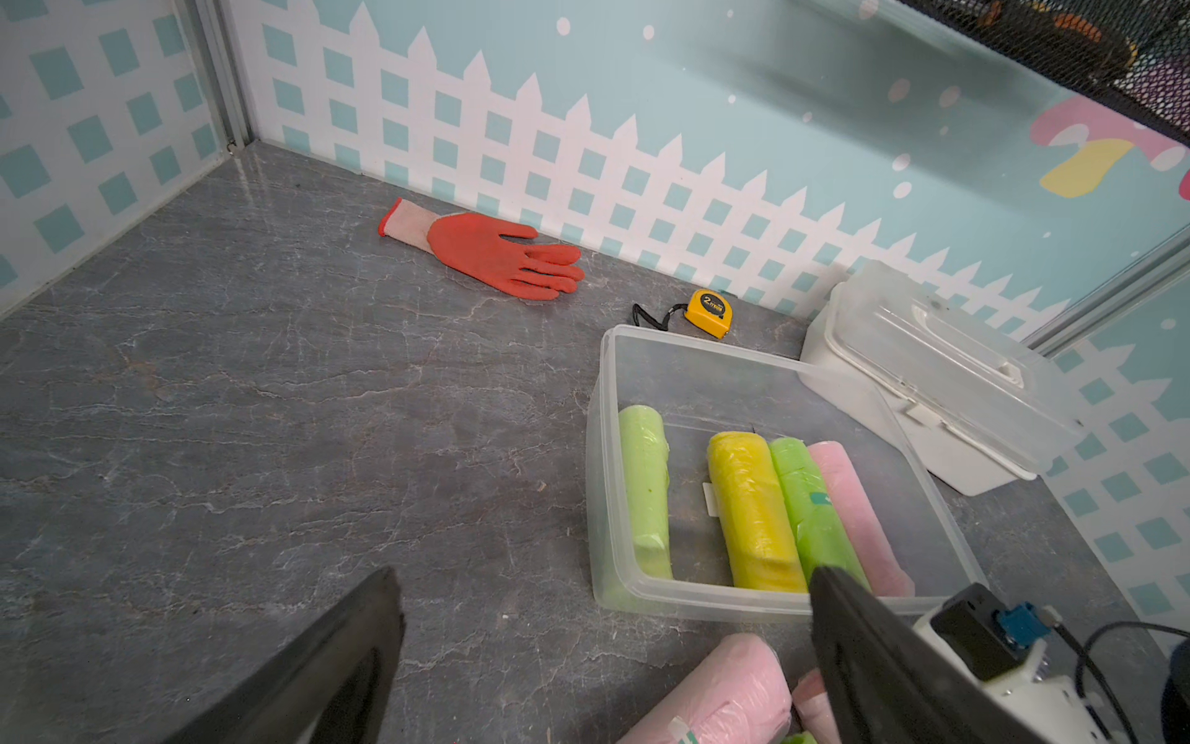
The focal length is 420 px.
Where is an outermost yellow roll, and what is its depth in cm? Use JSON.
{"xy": [753, 520], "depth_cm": 32.9}
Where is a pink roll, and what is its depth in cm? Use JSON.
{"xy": [733, 701], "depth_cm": 24.6}
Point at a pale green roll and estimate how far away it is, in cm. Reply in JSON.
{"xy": [642, 429], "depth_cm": 34.3}
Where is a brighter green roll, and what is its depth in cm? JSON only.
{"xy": [824, 546], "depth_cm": 33.5}
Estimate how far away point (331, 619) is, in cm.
7.7
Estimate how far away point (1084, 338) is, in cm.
65.8
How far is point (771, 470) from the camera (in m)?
0.362
